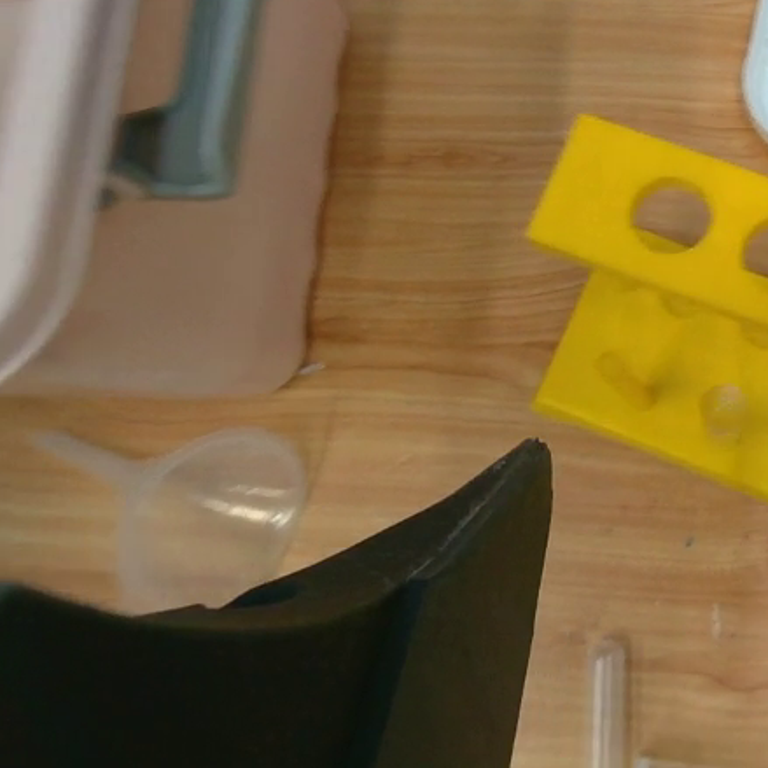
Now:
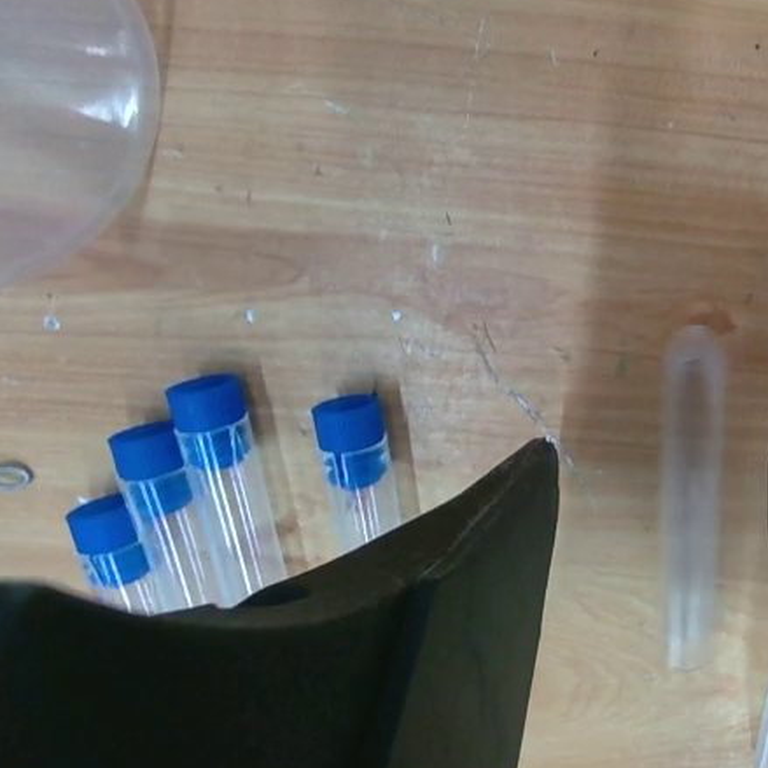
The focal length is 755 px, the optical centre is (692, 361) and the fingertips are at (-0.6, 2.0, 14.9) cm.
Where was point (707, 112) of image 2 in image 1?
[572, 521]
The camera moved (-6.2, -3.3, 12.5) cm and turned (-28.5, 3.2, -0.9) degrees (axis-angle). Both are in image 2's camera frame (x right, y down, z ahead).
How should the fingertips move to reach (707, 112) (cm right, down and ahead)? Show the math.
Match in image 1: (572, 521)
Lens distortion: small
Corrected for the turn = (572, 521) rotated by (28.5, -3.2, 0.9) degrees = (525, 134)
Shift in x = 525 − 707 = -182 px
Pixels from centre = 525 − 692 = -167 px
Depth = (focal length × move right − pixels from centre × move ahead) ÷ shift = (755 × (-6.2) − (-167) × 12.5) ÷ (-182) = (-4681 − (-2087.5)) ÷ (-182) = -2593.5 ÷ (-182) = 14.2 cm
Right of the camera = (x − centre x) × depth ÷ focal length = (707 − 692) × 14.2 ÷ 755 = 0.3 cm
Down from the camera = (y − centre y) × depth ÷ focal length = (112 − 361) × 14.2 ÷ 755 = -4.7 cm
Offset = (right, down, depth) − fingertips = (0.3, -4.7, 14.2) − (-0.6, 2.0, 14.9) = (0.9, -6.7, -0.7) cm
Is that point where the fingertips would close? no
